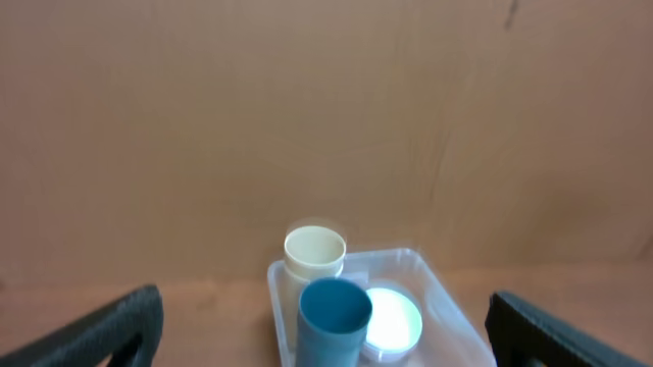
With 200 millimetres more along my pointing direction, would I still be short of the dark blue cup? yes
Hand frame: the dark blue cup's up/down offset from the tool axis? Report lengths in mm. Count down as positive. 290
